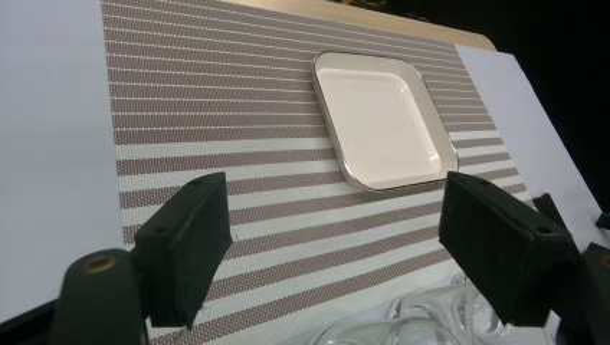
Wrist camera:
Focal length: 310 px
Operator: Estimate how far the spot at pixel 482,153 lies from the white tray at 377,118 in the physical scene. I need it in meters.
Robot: 0.167 meters
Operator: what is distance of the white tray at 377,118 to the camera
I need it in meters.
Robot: 0.332 meters
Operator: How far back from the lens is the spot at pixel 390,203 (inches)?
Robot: 11.6 inches
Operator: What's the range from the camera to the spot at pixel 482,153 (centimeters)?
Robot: 39.7 centimeters
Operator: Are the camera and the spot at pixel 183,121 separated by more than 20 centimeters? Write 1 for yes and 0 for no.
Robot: 1
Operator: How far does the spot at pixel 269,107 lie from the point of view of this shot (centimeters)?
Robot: 27.8 centimeters
